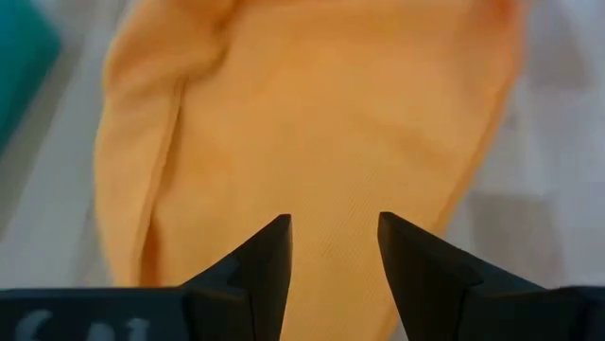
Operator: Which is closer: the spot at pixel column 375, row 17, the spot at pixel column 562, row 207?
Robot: spot at pixel column 562, row 207
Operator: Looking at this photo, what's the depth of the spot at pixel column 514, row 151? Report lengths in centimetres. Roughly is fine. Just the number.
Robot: 18
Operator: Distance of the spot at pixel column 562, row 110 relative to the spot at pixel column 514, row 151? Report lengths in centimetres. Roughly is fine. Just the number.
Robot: 5
